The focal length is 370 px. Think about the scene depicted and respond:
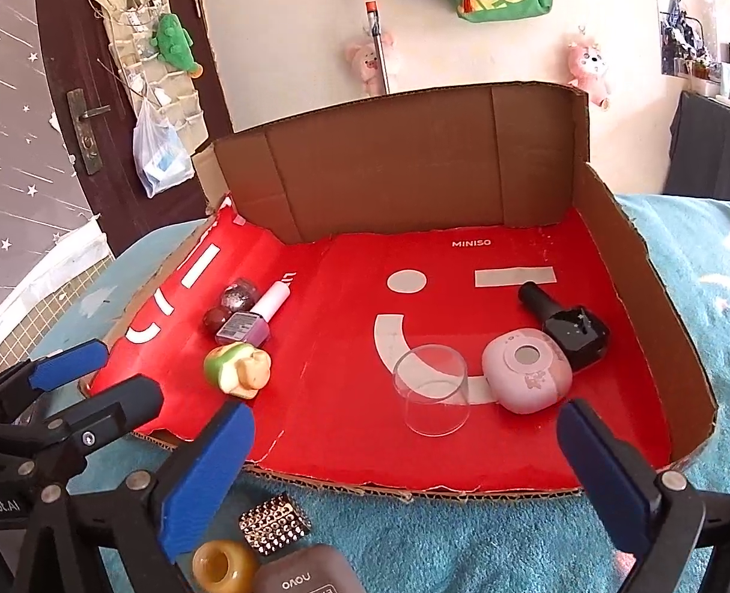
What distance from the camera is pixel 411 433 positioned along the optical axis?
0.627 ft

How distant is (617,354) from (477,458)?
0.103 meters

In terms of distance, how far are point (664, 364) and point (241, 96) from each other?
1612mm

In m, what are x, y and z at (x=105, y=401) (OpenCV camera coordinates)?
(-0.097, 0.037, 0.107)

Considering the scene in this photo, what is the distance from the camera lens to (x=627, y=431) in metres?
0.143

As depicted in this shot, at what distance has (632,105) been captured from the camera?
0.964 metres

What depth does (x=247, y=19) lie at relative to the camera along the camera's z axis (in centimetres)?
108.8

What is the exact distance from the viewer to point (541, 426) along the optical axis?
0.171 meters

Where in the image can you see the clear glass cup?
(431, 390)

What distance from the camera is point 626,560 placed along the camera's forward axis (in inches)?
4.02

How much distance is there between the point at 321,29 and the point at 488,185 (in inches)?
47.29

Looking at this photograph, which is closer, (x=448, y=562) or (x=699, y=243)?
(x=448, y=562)

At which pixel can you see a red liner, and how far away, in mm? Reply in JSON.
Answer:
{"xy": [631, 383], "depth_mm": 156}

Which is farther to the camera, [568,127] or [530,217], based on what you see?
[530,217]

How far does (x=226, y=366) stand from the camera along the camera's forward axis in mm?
219

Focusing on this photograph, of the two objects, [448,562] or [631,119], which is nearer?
[448,562]

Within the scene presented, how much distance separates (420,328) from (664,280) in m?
0.209

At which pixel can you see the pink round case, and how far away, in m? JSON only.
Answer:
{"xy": [527, 369], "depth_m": 0.175}

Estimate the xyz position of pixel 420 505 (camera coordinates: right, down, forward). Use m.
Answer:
(0.025, 0.104, 0.160)

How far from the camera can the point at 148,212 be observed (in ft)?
3.298

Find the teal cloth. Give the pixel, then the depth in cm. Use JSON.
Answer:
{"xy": [492, 558], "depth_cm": 12.9}
